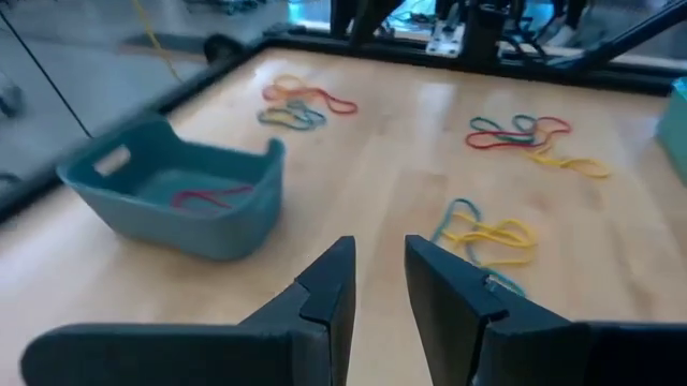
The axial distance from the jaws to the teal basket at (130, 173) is 20.2 centimetres.
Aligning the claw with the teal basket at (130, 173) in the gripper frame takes 20.5 centimetres to the left and 3.1 centimetres down.
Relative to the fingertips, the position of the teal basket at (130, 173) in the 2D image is higher.
